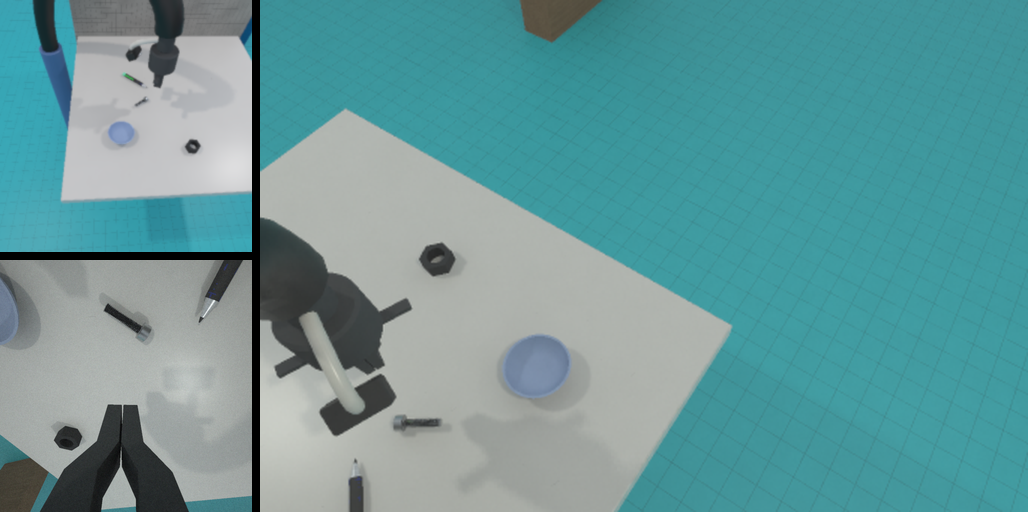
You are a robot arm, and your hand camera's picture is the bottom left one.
To grasp the nut, the jaws have to slide left.
The straight-line distance between the gripper tips and the bolt is 4.0 in.
